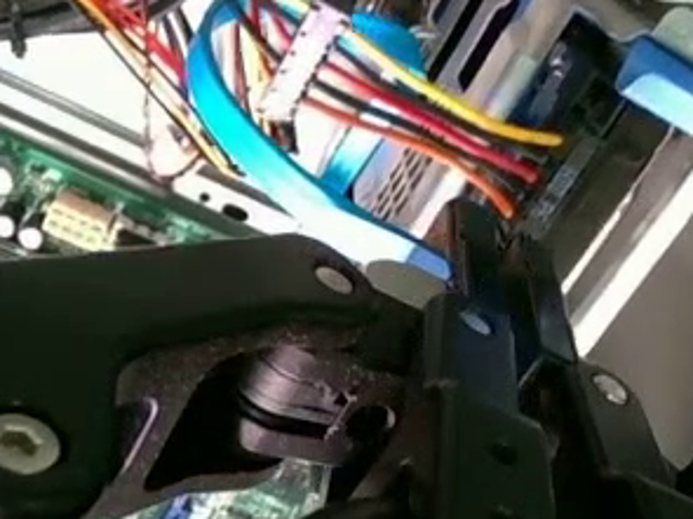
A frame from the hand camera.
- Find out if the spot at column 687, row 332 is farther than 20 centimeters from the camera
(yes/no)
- yes
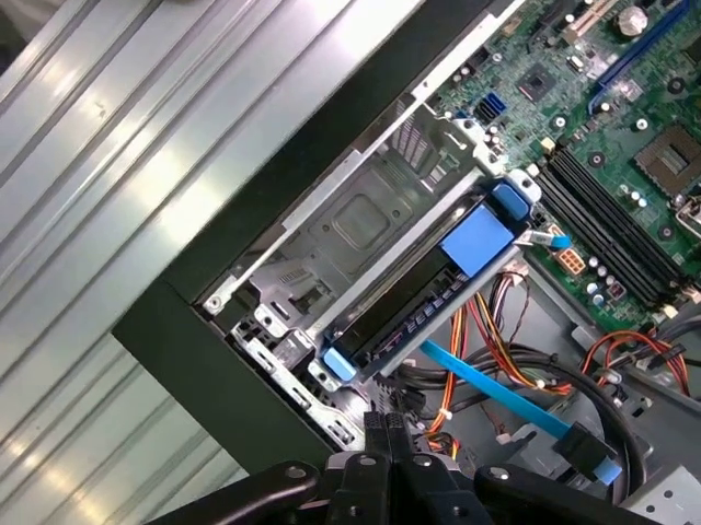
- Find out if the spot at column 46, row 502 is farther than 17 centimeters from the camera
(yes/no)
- yes
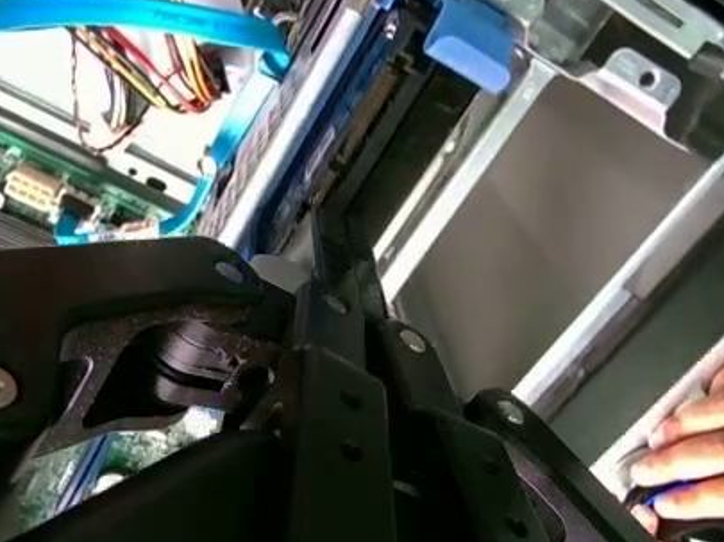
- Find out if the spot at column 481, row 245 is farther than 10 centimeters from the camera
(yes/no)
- yes
